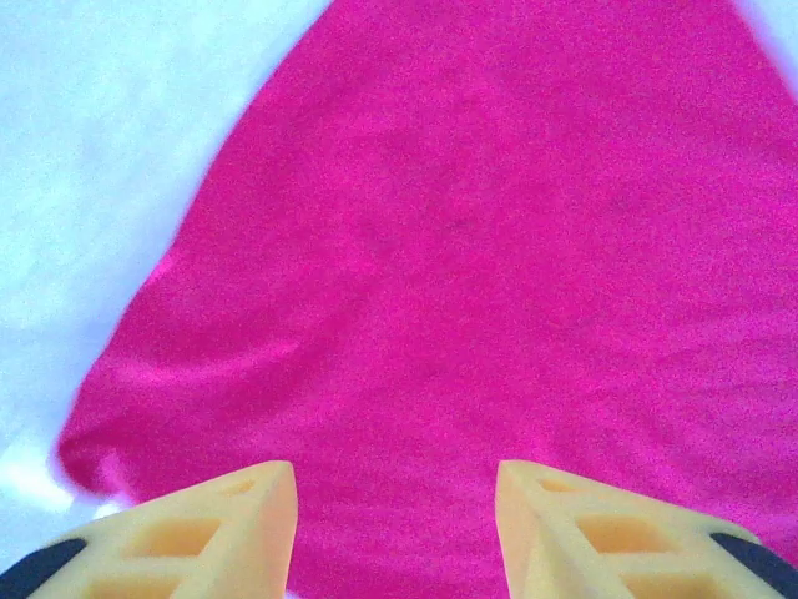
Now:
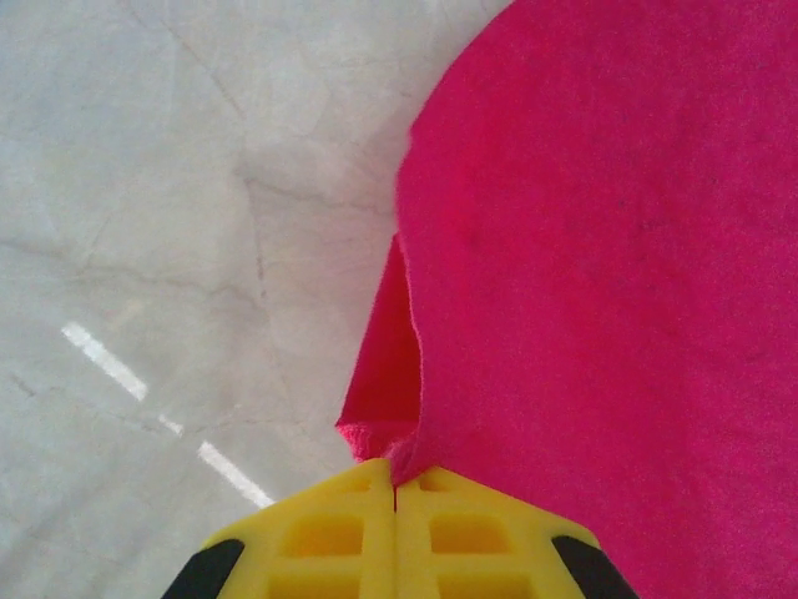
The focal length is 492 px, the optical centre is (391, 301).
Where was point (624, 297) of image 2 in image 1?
[379, 348]
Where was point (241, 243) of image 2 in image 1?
out of view
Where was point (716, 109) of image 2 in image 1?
[416, 167]
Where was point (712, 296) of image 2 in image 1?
[467, 326]
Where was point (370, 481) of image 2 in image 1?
on the gripper
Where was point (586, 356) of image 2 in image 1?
[357, 409]
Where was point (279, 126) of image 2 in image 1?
out of view
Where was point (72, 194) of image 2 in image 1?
out of view
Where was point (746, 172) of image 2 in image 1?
[462, 213]
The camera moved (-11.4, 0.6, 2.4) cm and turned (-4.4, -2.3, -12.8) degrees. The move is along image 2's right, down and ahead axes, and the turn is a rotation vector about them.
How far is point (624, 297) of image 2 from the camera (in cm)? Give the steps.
Match in image 1: (379, 348)
Lens distortion: small
Without the rotation = (379, 348) rotated by (4.4, 2.3, 12.8) degrees = (393, 309)
Disparity in x = 393 - 624 = -231 px
Pixels from centre = 393 - 391 = 2 px
Depth = (focal length * move right - pixels from centre * move ahead) / disparity = (492 * (-11.4) - 2 * 2.4) / (-231) = (-5608.8 - 4.8) / (-231) = -5613.6 / (-231) = 24.3 cm
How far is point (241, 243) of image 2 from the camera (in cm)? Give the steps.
Match in image 1: out of view, so can't triangulate
Depth by eye ~ 20.0 cm
